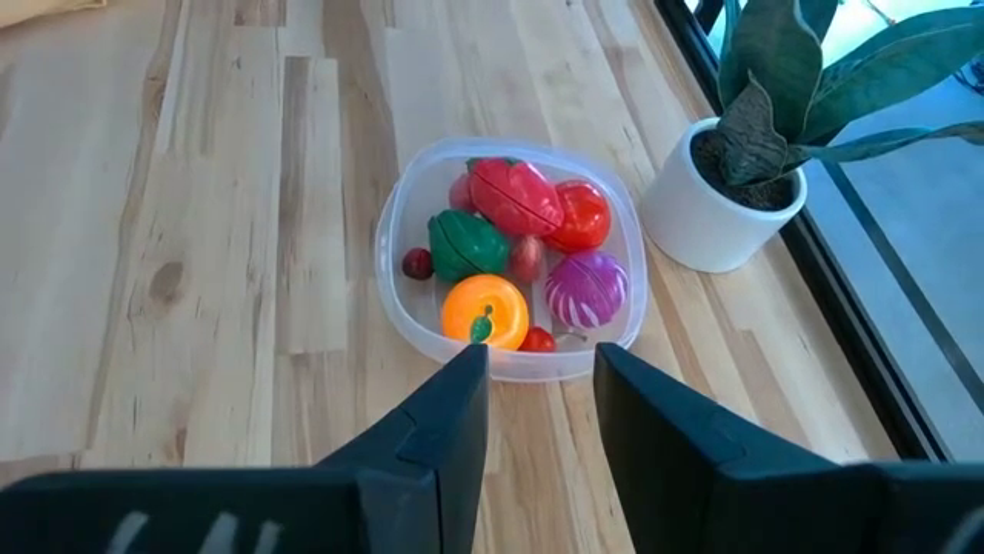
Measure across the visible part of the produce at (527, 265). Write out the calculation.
True size ≈ 3.1 cm
Edge pixels: (527, 236), (527, 282)
Size in the image = 282 - 236 = 46 px
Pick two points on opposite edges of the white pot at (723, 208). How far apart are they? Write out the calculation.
True size ≈ 9.2 cm
Edge pixels: (663, 167), (770, 236)
Size in the image = √((770 - 663)² + (236 - 167)²) = 127 px
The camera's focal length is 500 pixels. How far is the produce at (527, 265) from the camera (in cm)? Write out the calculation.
Distance = focal length · true size / size in the image = 500 · 3.1 / 46 = 33.7 cm
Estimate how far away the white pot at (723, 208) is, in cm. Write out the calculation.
Distance = focal length · true size / size in the image = 500 · 9.2 / 127 = 36.2 cm
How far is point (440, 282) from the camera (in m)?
0.347
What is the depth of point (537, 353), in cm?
29.8
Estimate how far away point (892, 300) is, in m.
1.842
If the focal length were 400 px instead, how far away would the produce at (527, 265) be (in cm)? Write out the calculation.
Distance = focal length · true size / size in the image = 400 · 3.1 / 46 = 27.0 cm
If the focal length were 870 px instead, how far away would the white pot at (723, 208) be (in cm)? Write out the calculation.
Distance = focal length · true size / size in the image = 870 · 9.2 / 127 = 63.0 cm
